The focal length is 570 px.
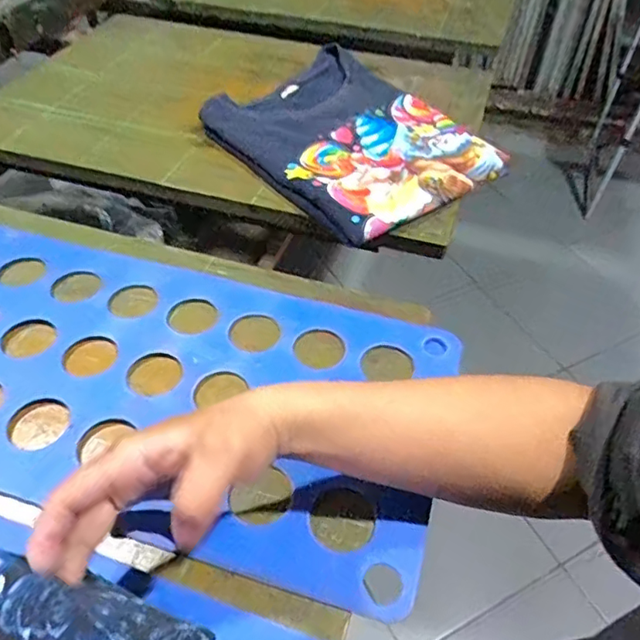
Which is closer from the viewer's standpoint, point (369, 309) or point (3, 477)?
point (3, 477)

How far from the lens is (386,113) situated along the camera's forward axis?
0.658m

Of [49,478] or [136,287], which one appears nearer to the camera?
[49,478]

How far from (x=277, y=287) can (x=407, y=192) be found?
16.7 cm

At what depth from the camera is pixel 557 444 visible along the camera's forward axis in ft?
0.990

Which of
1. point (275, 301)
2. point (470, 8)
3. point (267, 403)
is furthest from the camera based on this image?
point (470, 8)

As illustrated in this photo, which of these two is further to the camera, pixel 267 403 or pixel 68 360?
pixel 68 360

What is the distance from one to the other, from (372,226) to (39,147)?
39.9cm

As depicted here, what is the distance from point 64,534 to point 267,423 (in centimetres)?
10.5

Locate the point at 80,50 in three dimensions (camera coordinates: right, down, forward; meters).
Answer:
(-0.335, -0.376, 0.790)

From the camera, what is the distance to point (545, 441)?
0.303 meters

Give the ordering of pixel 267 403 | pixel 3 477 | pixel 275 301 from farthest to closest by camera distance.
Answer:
pixel 275 301, pixel 3 477, pixel 267 403

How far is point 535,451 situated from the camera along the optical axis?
30.2cm

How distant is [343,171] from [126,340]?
28.5cm

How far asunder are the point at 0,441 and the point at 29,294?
0.137 metres

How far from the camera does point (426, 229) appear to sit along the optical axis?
1.769 feet

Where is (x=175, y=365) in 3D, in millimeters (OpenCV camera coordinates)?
(-107, 34, 421)

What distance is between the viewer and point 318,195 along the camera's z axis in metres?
0.541

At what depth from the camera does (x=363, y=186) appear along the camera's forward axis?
56.6 cm

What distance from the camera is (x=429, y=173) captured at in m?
0.576

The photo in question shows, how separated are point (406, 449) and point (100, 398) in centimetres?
22.5

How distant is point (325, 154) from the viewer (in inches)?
23.85

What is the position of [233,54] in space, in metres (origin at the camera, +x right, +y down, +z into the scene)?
(-0.121, -0.372, 0.794)
